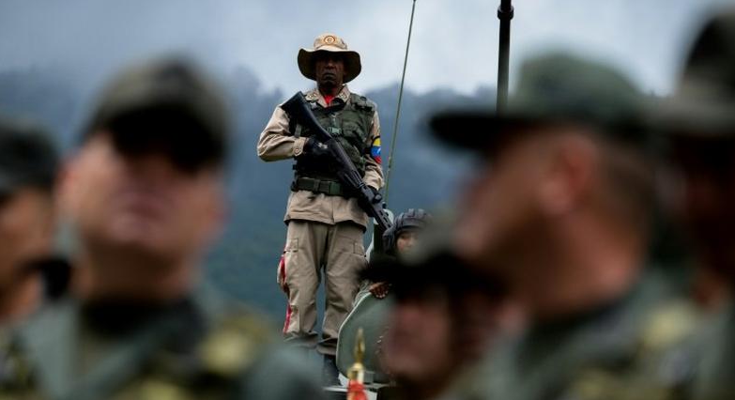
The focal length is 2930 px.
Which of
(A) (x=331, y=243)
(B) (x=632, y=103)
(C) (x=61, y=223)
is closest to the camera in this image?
(B) (x=632, y=103)

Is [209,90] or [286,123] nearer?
[209,90]

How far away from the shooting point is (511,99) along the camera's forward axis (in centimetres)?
540

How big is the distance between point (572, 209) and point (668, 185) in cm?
18

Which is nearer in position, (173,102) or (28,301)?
(173,102)

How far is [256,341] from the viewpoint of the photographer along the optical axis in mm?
5195

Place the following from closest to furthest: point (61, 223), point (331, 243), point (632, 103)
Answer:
1. point (632, 103)
2. point (61, 223)
3. point (331, 243)

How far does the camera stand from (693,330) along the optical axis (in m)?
4.79

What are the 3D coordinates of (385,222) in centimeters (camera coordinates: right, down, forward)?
(13, 17, 2212)

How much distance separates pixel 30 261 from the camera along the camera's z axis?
6.72m

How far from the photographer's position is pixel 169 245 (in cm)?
521

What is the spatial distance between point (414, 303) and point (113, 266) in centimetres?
269

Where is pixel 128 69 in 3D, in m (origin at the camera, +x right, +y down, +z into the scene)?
(-0.44, -0.24, 5.42)

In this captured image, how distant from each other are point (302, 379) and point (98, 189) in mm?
534

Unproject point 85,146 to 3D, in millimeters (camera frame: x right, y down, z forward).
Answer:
(-534, -101, 5556)

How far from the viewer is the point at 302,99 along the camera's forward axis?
71.6ft

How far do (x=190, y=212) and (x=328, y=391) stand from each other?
13.2 m

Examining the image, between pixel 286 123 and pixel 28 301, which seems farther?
pixel 286 123

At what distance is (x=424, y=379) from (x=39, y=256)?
1.38 m

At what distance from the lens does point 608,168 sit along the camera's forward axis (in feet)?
16.7

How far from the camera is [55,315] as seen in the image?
552cm

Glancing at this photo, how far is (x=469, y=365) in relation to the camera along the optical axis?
746cm

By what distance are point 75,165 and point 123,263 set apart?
0.44 metres
